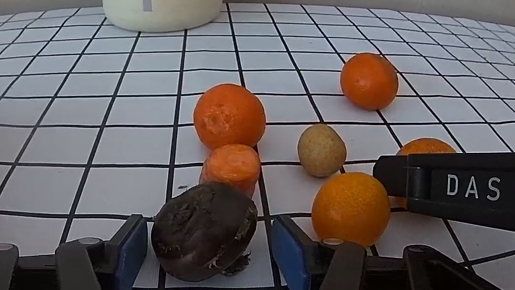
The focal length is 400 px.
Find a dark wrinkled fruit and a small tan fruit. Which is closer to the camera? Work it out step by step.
Dark wrinkled fruit: at (203, 232), depth ≈ 13.3 cm
Small tan fruit: at (322, 151), depth ≈ 19.1 cm
Compare the depths: 13.3 < 19.1
Answer: dark wrinkled fruit
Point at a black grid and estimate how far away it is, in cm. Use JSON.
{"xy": [79, 108], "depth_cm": 26.2}
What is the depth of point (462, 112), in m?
0.261
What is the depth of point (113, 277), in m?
0.098
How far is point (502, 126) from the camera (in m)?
0.244
